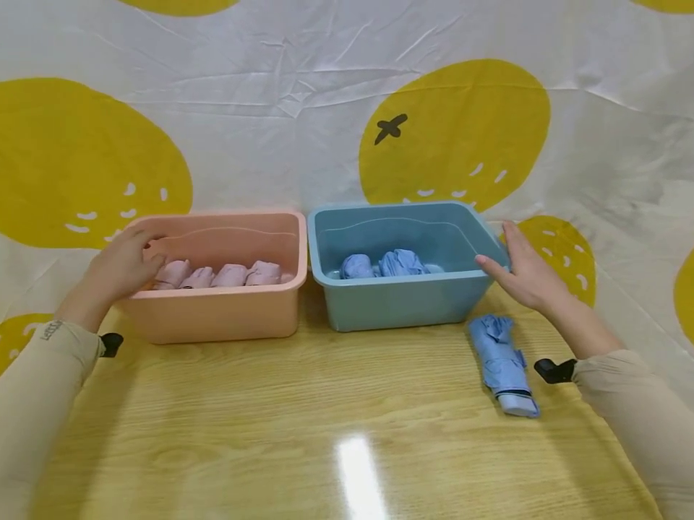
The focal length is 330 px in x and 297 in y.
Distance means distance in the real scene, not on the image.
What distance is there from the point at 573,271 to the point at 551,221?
0.392ft

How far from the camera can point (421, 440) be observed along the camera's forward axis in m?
0.482

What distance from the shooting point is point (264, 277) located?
0.645 metres

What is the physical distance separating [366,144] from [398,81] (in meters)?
0.111

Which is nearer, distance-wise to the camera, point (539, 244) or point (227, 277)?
point (227, 277)

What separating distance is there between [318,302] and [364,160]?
0.317 meters

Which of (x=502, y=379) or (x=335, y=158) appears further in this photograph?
(x=335, y=158)

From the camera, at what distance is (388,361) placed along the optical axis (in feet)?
1.916

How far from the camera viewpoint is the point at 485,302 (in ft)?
2.204

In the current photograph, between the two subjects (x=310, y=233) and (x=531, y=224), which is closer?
(x=310, y=233)

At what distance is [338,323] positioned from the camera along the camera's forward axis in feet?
2.059

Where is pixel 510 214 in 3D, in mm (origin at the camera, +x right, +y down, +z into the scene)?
(350, -108, 733)

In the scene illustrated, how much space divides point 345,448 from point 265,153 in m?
0.513

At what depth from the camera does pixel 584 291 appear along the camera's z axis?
67.2 cm

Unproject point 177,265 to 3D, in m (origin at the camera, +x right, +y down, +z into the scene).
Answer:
(-0.344, 0.012, 0.664)

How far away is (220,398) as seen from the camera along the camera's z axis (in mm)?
523

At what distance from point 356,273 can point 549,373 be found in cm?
36.7

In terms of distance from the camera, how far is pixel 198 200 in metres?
0.605

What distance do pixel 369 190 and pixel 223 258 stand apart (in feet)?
1.145

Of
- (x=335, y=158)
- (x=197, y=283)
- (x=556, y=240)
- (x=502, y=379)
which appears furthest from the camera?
(x=556, y=240)

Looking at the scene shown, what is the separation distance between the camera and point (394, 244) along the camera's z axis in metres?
0.726

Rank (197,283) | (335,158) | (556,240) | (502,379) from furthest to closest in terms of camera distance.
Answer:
(556,240) > (197,283) > (335,158) > (502,379)

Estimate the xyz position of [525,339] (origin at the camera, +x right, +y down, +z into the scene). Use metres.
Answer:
(0.328, 0.164, 0.632)
